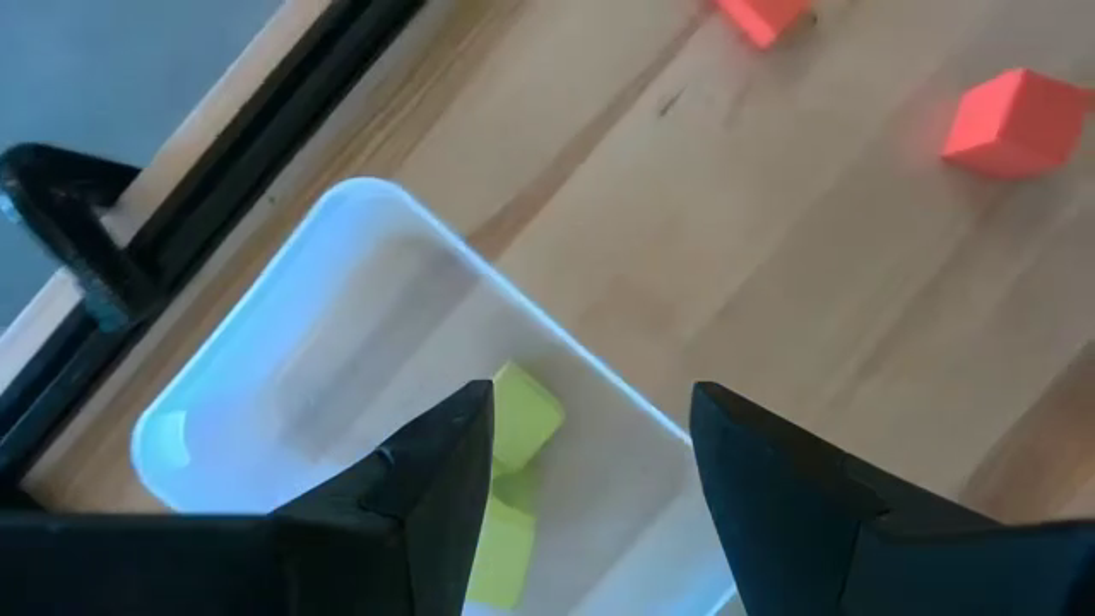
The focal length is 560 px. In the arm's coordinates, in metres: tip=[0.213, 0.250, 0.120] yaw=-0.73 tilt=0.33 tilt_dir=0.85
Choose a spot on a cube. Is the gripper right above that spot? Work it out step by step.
Cube: at (526, 404)
Where the gripper would land: (577, 351)
Offset right in the image ~ -0.021 m
Offset up in the image ~ -0.019 m
Image right, in the arm's axes = (cos(yaw), sin(yaw)) = (cos(-0.73), sin(-0.73)) = (0.745, -0.667)
Image up, in the arm's axes = (-sin(yaw), cos(yaw)) = (0.667, 0.745)
Move = offset right * image right + offset up * image up = -0.021 * (0.745, -0.667) + (-0.019) * (0.667, 0.745) = (-0.028, 0.000) m
Target = tip + move = (0.213, 0.250) + (-0.028, 0.000) = (0.185, 0.250) m
Length of the move = sqrt((-0.028)**2 + 0.000**2) = 0.028 m
Lined up (within 0.02 m)? 0.028 >= 0.02, so no
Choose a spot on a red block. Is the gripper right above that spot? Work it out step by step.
Red block: at (1017, 129)
Where the gripper would land: (577, 351)
Offset right in the image ~ 0.173 m
Offset up in the image ~ 0.089 m
Image right, in the arm's axes = (cos(yaw), sin(yaw)) = (cos(-0.73), sin(-0.73)) = (0.745, -0.667)
Image up, in the arm's axes = (-sin(yaw), cos(yaw)) = (0.667, 0.745)
Move = offset right * image right + offset up * image up = 0.173 * (0.745, -0.667) + 0.089 * (0.667, 0.745) = (0.188, -0.049) m
Target = tip + move = (0.213, 0.250) + (0.188, -0.049) = (0.401, 0.201) m
Length of the move = sqrt(0.188**2 + (-0.049)**2) = 0.194 m
Lined up (within 0.02 m)? 0.194 >= 0.02, so no
